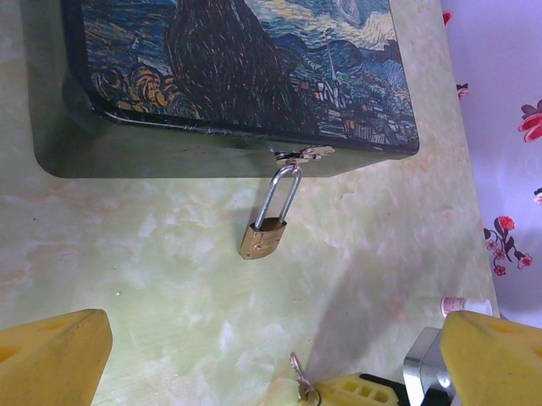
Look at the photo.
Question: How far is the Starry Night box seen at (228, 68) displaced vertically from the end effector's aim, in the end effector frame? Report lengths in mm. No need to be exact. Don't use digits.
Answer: Up fifty-four millimetres.

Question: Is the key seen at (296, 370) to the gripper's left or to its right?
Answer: Right.

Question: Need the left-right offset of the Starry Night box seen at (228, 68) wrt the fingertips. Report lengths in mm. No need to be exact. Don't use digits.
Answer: Left twenty-one millimetres.

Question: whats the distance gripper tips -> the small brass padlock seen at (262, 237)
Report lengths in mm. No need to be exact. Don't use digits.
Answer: One hundred twenty-five millimetres.

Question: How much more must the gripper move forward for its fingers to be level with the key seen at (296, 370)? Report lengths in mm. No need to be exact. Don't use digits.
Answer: Eighty-seven millimetres.

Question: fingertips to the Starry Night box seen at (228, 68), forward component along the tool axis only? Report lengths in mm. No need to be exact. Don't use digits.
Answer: Eighty-two millimetres.

